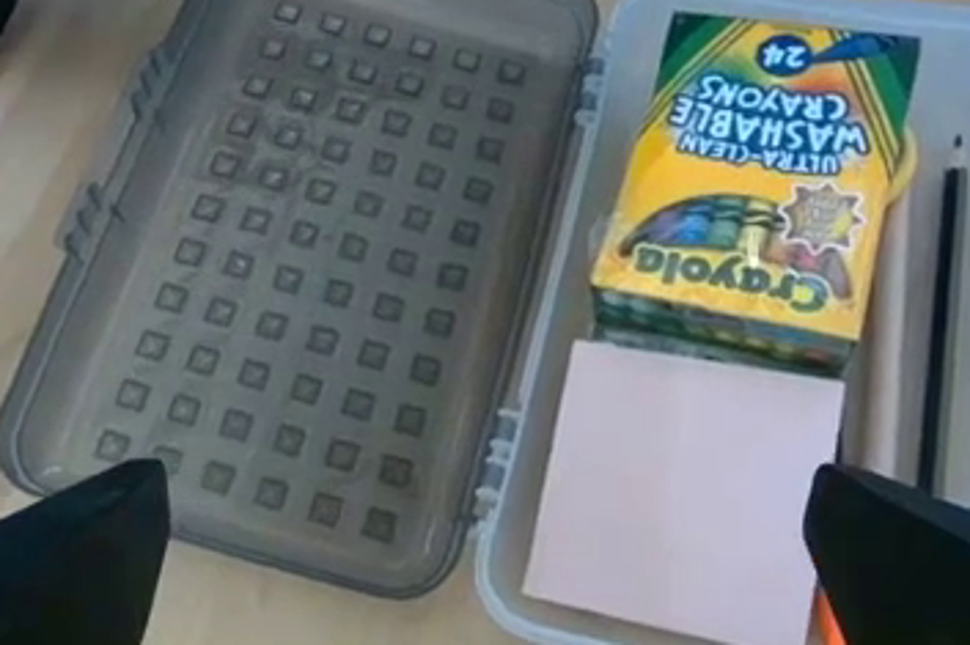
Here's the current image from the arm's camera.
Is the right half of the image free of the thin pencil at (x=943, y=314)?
no
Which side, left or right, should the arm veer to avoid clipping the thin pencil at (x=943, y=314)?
left
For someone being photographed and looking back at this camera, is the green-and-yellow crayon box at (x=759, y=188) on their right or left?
left
